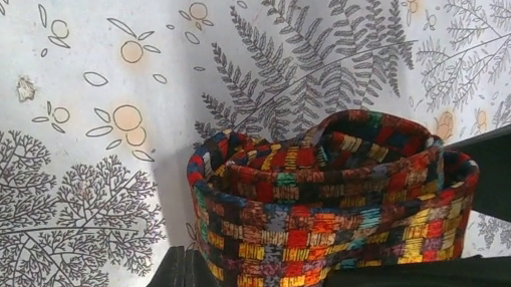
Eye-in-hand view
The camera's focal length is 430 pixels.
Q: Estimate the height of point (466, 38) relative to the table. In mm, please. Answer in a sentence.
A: Its height is 0 mm.
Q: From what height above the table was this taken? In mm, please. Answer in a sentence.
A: It's 153 mm up.
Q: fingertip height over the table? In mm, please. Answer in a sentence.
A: The tips are 28 mm up.
